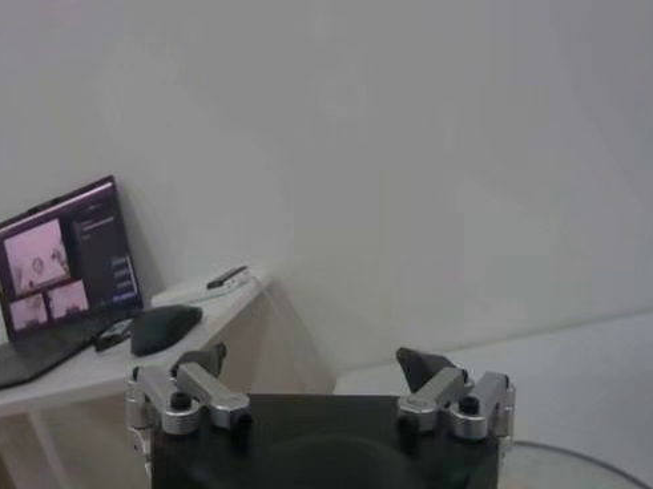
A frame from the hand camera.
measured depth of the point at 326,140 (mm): 686
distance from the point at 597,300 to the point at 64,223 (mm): 918
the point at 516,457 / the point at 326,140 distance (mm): 484
